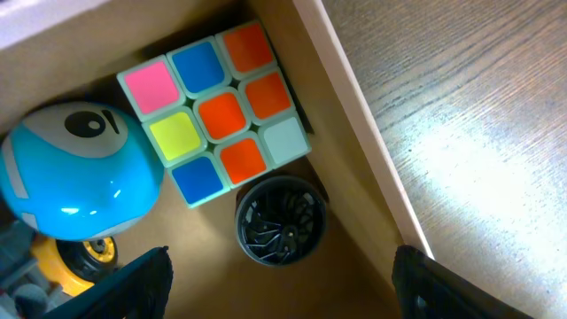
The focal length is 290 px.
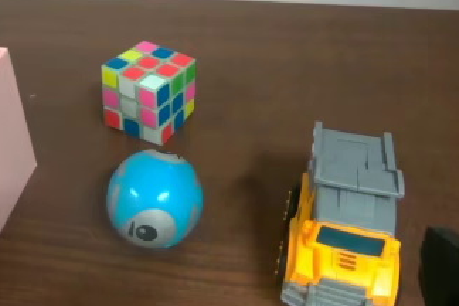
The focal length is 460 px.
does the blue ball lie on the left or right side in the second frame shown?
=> left
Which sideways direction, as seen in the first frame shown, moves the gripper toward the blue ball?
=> left
